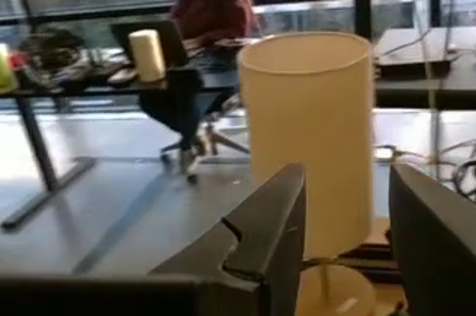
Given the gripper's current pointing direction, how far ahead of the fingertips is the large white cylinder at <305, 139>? approx. 37.2 centimetres
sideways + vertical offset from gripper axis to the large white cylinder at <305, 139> 0.8 centimetres to the left and 15.9 centimetres down
